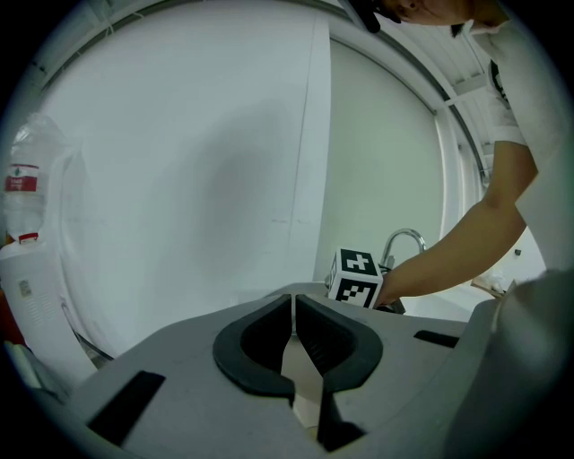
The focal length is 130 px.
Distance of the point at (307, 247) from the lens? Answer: 16.4 in
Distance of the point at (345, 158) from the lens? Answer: 20.6 in
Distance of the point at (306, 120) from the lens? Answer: 14.6 in
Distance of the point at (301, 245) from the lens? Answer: 16.2 in
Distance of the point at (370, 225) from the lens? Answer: 23.1 in
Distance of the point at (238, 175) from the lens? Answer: 13.6 in
